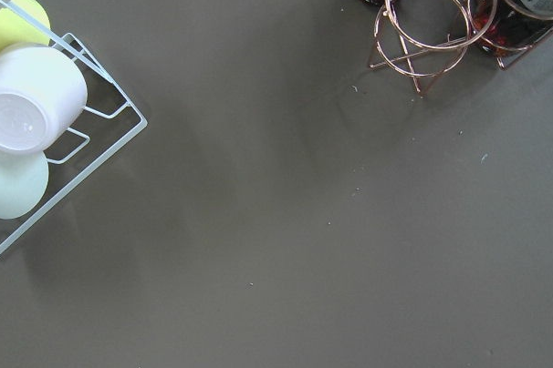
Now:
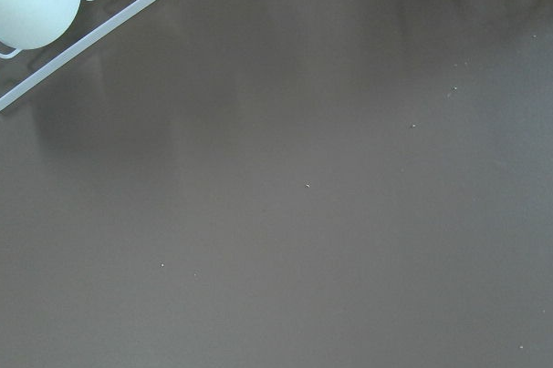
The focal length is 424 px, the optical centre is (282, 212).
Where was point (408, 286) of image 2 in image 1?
[349, 358]
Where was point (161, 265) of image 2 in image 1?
out of view
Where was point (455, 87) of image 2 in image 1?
[358, 188]
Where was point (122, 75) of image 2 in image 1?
[92, 215]
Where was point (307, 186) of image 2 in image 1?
[251, 284]
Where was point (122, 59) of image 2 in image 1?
[91, 203]
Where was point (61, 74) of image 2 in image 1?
[44, 221]
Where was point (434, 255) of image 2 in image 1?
[366, 328]
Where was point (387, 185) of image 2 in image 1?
[316, 274]
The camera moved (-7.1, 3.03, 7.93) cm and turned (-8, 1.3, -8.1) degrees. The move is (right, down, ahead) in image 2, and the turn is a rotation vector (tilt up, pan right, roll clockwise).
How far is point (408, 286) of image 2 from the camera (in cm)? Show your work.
Match in image 1: (349, 358)
Lens distortion: small
Corrected for the turn = (349, 358) rotated by (8, -1.3, 8.1) degrees = (321, 301)
Parallax in x = 321 - 408 = -87 px
Pixels from centre = 321 - 282 = 39 px
Depth = (focal length · move right - pixels from centre · move ahead) / parallax = (424 · (-7.1) - 39 · 7.93) / (-87) = (-3010.4 - 309.27) / (-87) = -3319.67 / (-87) = 38.2 cm
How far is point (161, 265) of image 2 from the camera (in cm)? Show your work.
Match in image 1: out of view, so can't triangulate
Estimated depth ≈ 38.5 cm
